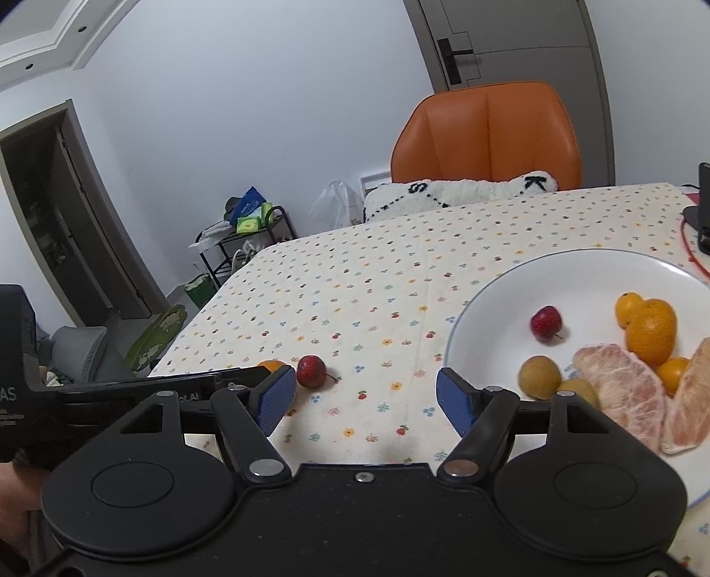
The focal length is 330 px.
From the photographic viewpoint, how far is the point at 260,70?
4.772 feet

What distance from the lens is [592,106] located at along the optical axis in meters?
1.159

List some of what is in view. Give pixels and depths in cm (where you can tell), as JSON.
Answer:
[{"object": "orange", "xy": [272, 365]}, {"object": "red fruit", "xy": [546, 322], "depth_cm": 20.0}, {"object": "white plate", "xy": [496, 292], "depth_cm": 22.7}]

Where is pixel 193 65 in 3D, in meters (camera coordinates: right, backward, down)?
(-1.052, -1.468, -1.388)

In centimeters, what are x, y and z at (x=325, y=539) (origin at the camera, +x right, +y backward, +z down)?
(-0.6, -3.9, 3.7)

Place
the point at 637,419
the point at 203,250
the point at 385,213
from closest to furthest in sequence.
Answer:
the point at 637,419
the point at 385,213
the point at 203,250

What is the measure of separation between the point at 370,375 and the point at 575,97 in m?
1.709

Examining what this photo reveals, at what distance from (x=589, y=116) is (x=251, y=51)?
181.4 centimetres

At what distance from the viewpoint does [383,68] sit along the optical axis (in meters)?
1.350

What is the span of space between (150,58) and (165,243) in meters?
1.502

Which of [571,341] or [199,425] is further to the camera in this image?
[571,341]

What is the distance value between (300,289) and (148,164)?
2.384m

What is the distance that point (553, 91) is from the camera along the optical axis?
521 mm

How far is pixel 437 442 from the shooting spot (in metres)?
0.184

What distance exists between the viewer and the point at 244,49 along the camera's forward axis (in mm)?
1383

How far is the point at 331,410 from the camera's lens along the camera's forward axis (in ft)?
0.760

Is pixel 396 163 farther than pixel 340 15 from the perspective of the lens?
No

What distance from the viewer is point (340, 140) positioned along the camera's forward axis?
163.2 cm
